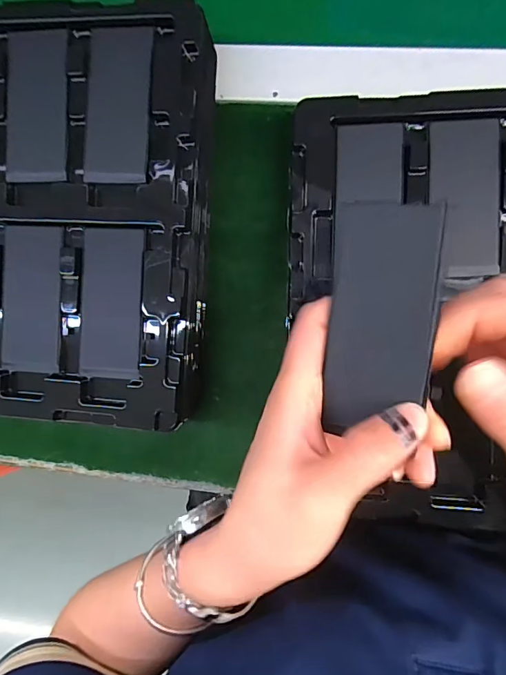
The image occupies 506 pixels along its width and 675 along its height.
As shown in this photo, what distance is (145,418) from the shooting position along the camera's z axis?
0.277m

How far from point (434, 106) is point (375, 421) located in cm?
21.9

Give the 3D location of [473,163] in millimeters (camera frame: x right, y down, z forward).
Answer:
(140, -110, 270)

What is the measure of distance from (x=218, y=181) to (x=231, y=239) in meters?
0.045

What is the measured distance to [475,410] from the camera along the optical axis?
16.2 cm

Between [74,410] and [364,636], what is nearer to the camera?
[364,636]

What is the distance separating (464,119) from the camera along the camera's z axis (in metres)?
0.272

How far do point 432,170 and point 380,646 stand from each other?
0.264 m

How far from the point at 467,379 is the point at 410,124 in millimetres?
195

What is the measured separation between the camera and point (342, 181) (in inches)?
11.07

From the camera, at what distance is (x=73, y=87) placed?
281 millimetres

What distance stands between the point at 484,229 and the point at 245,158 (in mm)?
177

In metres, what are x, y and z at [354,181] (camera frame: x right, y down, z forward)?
(0.067, -0.103, 0.280)

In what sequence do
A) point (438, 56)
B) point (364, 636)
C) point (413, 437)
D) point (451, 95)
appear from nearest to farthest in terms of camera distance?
point (413, 437)
point (364, 636)
point (451, 95)
point (438, 56)

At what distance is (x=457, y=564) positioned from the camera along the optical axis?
0.764ft

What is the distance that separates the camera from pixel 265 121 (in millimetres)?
320

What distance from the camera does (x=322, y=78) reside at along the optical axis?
0.304 meters

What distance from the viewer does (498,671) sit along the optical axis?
0.170m

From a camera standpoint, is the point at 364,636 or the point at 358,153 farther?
the point at 358,153

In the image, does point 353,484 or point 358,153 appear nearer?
point 353,484

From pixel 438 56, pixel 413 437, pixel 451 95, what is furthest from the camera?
pixel 438 56

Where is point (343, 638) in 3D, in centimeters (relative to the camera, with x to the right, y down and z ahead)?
(4.0, 13.3, 18.8)
